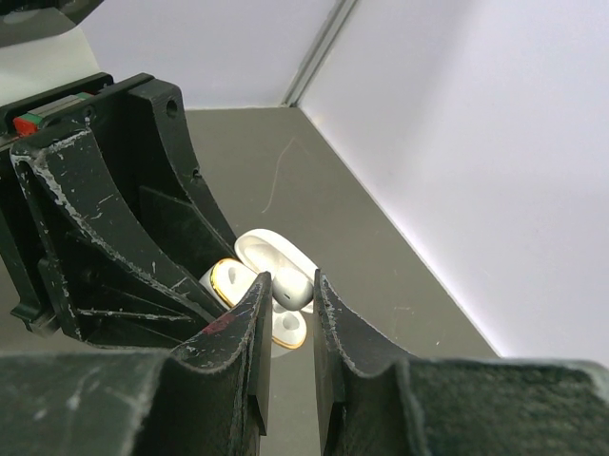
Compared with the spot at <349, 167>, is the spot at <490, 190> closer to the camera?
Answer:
Yes.
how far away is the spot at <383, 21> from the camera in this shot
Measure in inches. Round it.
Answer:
Approx. 28 in.
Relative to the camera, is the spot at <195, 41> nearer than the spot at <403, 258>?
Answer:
Yes.
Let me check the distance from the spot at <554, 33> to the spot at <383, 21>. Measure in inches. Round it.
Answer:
Approx. 11 in.
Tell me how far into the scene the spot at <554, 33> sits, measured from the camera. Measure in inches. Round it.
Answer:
Approx. 21 in.
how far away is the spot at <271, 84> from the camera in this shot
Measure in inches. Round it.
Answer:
Approx. 32 in.
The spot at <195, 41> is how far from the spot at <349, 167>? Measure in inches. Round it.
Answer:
Approx. 15 in.
